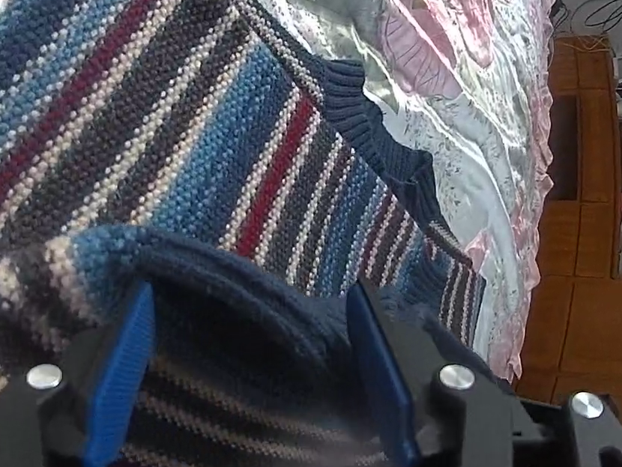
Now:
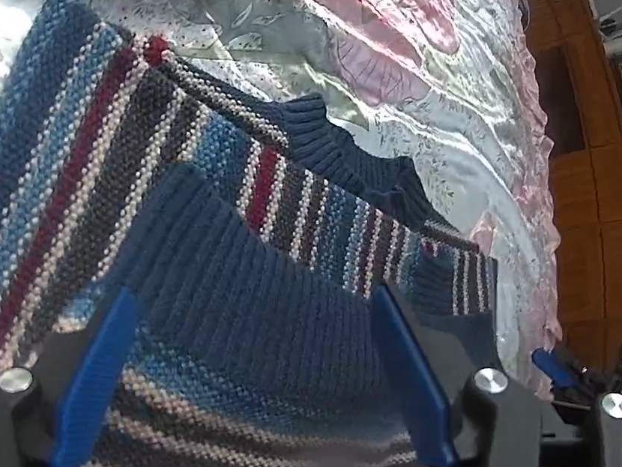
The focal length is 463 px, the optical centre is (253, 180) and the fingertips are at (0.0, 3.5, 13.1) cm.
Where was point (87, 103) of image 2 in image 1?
out of view
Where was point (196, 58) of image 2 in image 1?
out of view
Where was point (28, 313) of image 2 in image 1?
[13, 206]
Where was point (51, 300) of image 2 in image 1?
[42, 198]
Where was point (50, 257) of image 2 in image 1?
[53, 146]
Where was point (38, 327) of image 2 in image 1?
[20, 227]
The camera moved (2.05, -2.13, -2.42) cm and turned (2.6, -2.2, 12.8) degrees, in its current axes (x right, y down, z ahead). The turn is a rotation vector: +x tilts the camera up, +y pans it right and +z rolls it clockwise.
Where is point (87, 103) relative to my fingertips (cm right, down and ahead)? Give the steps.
Same point in image 1: out of view, so can't triangulate
Estimated depth ≈ 19.9 cm
Right of the camera ≈ -7.6 cm
Down from the camera ≈ -3.5 cm
Offset = (right, down, depth) - fingertips = (-7.6, -3.5, 19.9) - (0.0, 3.5, 13.1) = (-7.6, -7.0, 6.8) cm
Is that point where the fingertips would close? no
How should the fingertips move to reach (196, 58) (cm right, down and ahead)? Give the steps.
Same point in image 1: out of view, so can't triangulate
Estimated depth ≈ 27.7 cm
Right of the camera ≈ -3.5 cm
Down from the camera ≈ -7.5 cm
Offset = (right, down, depth) - fingertips = (-3.5, -7.5, 27.7) - (0.0, 3.5, 13.1) = (-3.5, -11.0, 14.6) cm
Is that point where the fingertips would close? no
